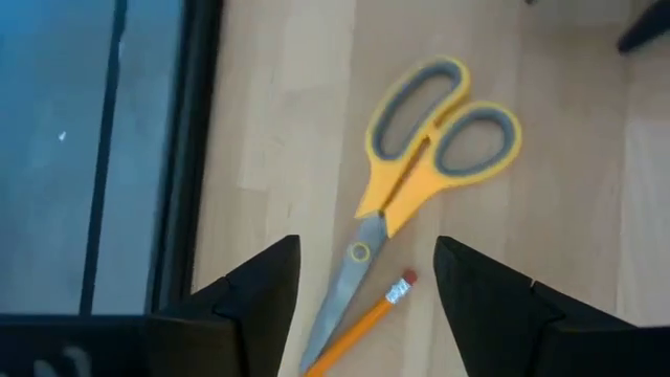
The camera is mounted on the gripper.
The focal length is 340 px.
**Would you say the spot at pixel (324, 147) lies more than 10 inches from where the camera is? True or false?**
False.

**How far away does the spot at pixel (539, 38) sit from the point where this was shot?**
~6.9 inches.

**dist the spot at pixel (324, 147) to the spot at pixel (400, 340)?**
~4.7 inches.

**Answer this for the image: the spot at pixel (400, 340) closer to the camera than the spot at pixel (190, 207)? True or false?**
True.

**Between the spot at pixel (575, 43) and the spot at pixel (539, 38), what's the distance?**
~0.7 inches.

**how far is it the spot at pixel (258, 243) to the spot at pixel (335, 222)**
~2.1 inches.

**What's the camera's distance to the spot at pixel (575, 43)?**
~6.7 inches.

